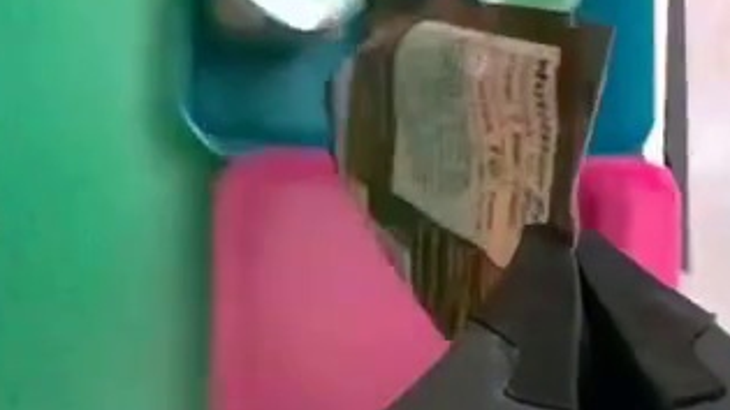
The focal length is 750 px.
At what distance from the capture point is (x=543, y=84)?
0.105 meters

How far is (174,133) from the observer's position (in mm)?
312

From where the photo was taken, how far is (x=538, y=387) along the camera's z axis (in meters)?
0.062

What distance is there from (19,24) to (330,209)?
0.135 m

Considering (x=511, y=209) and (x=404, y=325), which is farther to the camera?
(x=404, y=325)

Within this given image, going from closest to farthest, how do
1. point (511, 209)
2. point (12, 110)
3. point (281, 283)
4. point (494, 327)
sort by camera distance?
point (494, 327), point (511, 209), point (12, 110), point (281, 283)

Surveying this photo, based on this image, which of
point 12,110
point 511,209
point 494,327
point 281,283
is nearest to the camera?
point 494,327

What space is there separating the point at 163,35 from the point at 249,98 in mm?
41

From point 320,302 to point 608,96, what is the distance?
6.03 inches

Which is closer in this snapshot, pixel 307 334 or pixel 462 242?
pixel 462 242

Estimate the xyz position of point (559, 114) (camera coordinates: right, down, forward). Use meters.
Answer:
(0.027, -0.013, 0.102)

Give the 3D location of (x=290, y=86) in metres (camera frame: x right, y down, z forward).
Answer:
(-0.030, -0.050, 0.320)

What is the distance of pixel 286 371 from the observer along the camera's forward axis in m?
0.324

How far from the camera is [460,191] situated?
4.86 inches

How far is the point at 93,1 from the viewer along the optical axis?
0.991 ft

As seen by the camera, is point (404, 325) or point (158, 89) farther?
point (404, 325)

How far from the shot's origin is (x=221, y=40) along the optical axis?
0.312 meters

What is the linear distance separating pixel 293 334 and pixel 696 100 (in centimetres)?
123.7

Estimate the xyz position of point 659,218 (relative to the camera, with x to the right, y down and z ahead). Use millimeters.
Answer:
(124, 7, 304)

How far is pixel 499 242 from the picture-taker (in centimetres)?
11.3

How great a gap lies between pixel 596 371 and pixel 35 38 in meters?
0.274

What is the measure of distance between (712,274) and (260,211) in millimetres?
1260

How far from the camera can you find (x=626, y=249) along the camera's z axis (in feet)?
1.049
